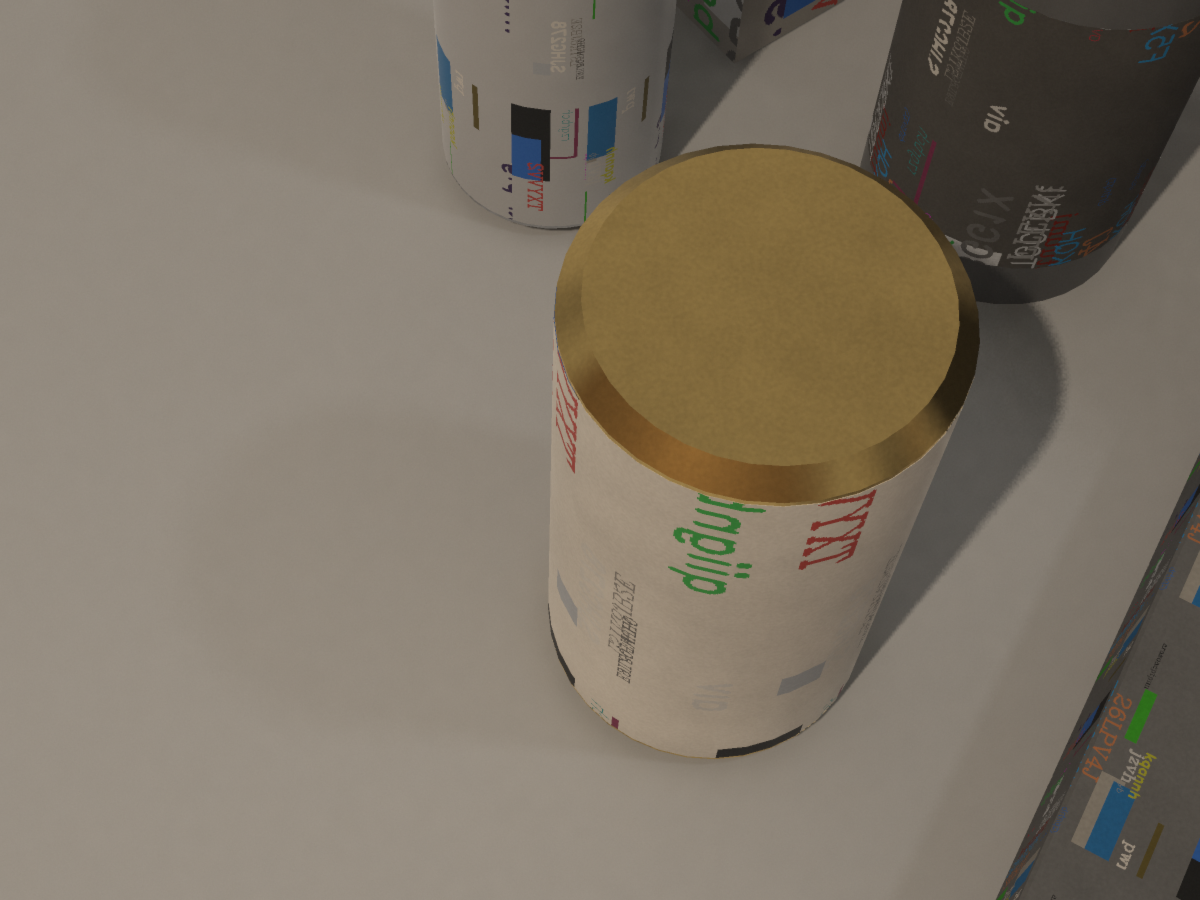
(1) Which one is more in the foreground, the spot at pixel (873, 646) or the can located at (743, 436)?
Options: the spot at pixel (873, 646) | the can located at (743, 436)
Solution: the can located at (743, 436)
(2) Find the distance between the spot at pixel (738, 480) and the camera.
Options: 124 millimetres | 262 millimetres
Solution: 262 millimetres
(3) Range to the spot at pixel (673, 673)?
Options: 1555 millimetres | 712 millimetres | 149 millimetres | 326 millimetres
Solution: 326 millimetres
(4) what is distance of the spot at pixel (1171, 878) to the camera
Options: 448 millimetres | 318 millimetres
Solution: 318 millimetres
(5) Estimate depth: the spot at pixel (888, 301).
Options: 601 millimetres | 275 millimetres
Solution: 275 millimetres
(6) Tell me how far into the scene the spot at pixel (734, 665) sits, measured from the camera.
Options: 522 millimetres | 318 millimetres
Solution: 318 millimetres
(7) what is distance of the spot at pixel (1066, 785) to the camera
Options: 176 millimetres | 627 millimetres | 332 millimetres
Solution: 332 millimetres
